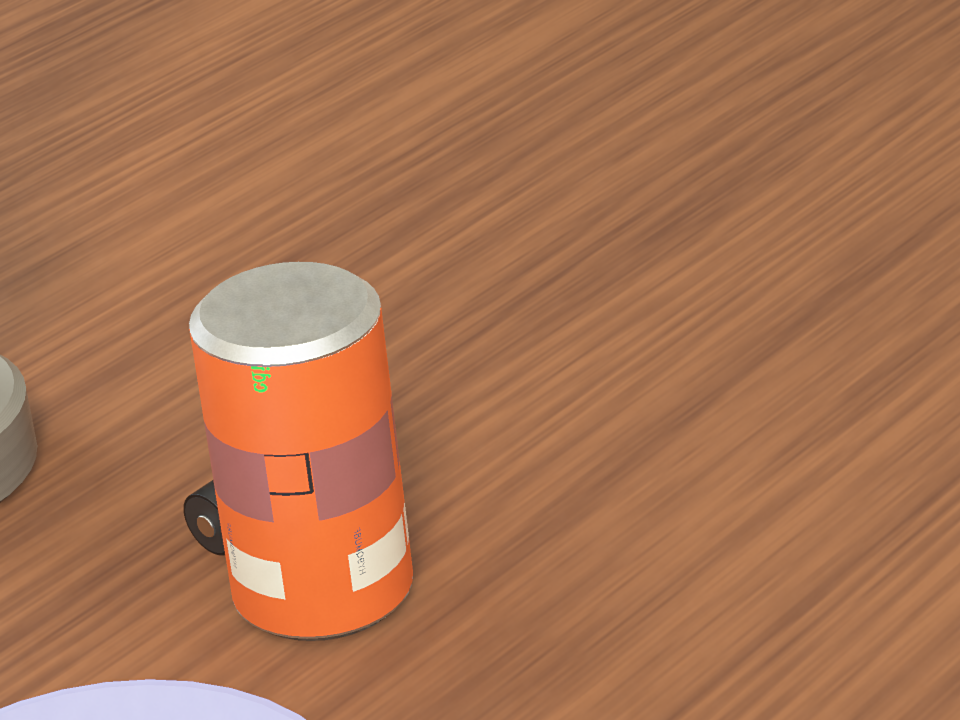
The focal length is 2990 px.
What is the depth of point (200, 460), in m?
1.17
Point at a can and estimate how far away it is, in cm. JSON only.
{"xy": [303, 449], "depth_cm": 101.5}
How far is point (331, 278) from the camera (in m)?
1.03
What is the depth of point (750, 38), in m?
1.45
